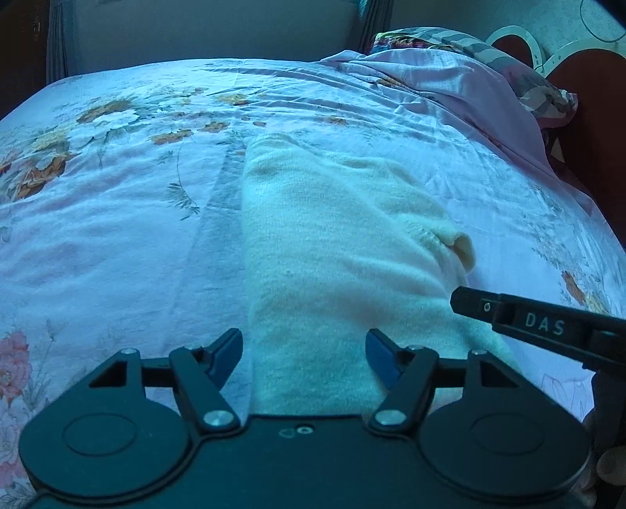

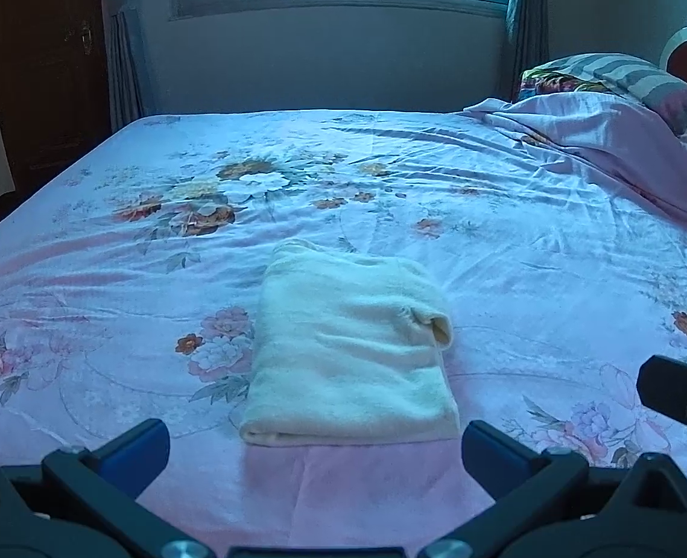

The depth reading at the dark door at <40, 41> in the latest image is 1817 mm.
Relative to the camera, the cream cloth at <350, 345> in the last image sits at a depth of 423 mm.
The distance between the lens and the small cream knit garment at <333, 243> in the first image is 202 mm.
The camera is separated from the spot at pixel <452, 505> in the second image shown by 310 mm.
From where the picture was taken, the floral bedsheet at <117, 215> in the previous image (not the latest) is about 232 mm away.
